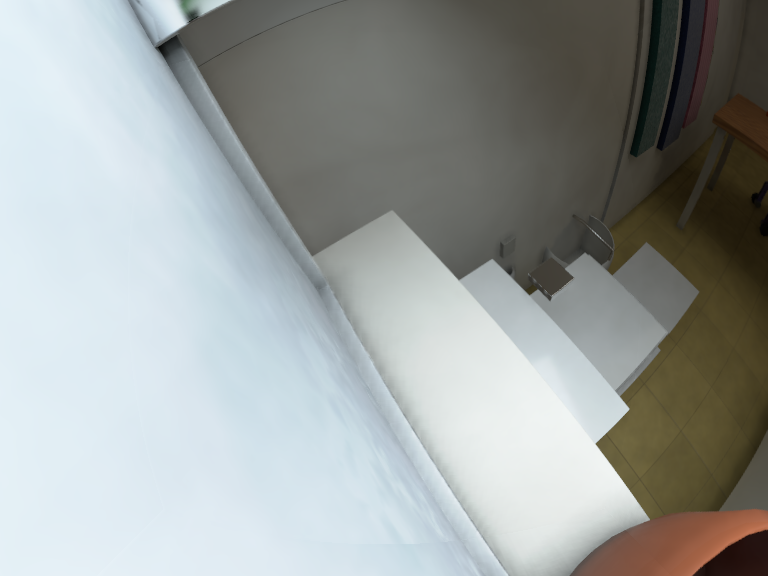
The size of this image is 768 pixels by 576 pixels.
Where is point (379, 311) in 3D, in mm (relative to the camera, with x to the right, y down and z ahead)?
(-5, 28, 384)

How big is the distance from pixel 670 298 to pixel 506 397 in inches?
48.66

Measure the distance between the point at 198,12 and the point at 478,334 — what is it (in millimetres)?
375

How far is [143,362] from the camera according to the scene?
0.039 m

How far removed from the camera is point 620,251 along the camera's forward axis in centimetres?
147.0

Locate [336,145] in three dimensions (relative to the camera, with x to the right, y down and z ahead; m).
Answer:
(-0.091, -0.273, 0.580)

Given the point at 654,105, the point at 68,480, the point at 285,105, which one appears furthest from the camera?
the point at 654,105

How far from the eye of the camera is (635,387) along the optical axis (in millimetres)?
1092

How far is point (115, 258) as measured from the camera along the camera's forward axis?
0.043m

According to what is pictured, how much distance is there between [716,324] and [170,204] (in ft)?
6.788

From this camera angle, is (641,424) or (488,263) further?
(641,424)

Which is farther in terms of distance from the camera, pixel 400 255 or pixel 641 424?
pixel 641 424

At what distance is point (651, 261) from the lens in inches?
42.14

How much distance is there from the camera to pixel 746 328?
3.189 ft

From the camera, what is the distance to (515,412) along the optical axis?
0.281 meters

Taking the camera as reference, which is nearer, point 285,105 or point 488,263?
point 285,105

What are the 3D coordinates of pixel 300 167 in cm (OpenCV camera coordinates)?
(-15.8, -22.8, 57.7)

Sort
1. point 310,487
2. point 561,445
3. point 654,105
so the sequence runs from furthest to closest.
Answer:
point 654,105, point 561,445, point 310,487

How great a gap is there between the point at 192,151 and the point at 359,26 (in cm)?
48.3

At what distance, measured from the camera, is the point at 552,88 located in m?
0.707

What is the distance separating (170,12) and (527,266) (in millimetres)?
1445

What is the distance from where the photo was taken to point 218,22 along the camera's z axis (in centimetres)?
32.6

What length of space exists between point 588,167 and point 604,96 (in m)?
0.311
